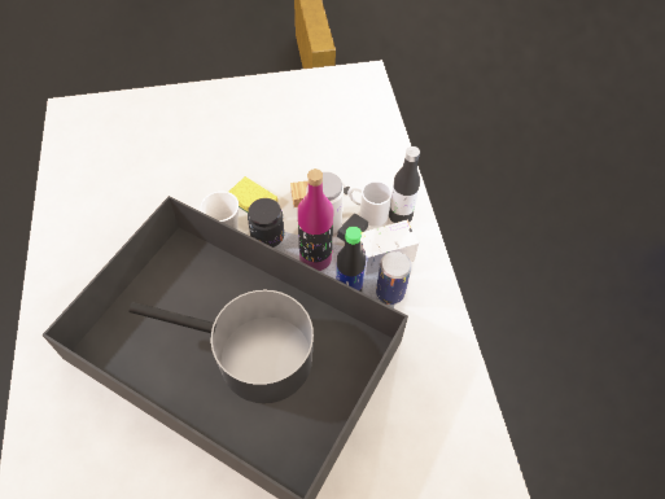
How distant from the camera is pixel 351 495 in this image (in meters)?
1.139

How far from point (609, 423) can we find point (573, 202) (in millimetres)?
892

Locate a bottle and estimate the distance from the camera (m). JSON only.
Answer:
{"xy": [406, 188], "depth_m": 1.357}

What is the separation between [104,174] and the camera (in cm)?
154.4

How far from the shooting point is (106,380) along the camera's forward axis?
1159 mm

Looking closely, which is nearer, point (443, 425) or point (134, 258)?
point (443, 425)

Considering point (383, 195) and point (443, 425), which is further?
point (383, 195)

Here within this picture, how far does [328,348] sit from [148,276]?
0.448m

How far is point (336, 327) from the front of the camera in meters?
1.320

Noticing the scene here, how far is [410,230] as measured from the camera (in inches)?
54.00

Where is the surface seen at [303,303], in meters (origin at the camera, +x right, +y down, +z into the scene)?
(-0.064, 0.121, 1.349)

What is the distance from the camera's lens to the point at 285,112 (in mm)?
1676

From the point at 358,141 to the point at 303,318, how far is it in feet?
1.928

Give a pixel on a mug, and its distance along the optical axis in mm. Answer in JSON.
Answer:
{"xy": [375, 195], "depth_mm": 1476}

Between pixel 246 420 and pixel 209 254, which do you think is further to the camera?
pixel 209 254

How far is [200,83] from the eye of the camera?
1.734 meters

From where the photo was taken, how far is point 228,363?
126.5cm

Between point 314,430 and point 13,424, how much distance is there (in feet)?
1.966

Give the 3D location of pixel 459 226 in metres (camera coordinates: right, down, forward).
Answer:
(0.500, -0.093, 2.408)

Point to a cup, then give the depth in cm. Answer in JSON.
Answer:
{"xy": [222, 208], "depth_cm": 143.3}

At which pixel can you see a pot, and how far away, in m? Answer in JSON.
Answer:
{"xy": [254, 342], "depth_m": 1.292}
